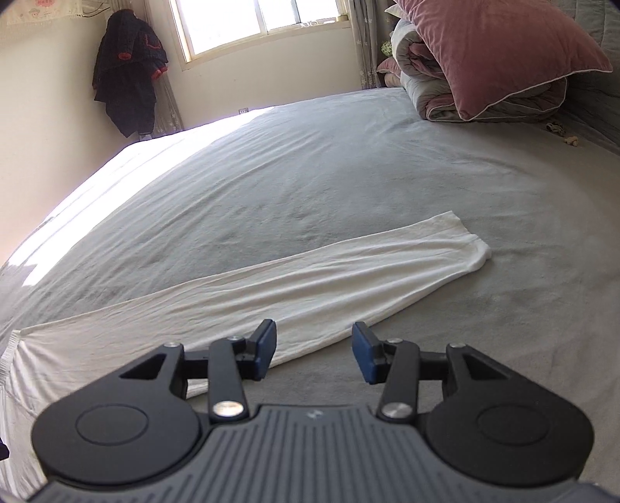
Along the camera's viewing axis, the point at column 424, row 239 is 29 cm out.
Between the point at column 329, row 176 and the point at column 319, row 245, the one more in the foreground is the point at column 319, row 245.
In camera coordinates, the point at column 333, row 60 has a depth of 182 cm.
The z-distance from the camera to the point at column 437, row 251 is 27 cm.
Taking depth into account, the point at column 329, row 176 and the point at column 129, row 201 are 52 cm apart.
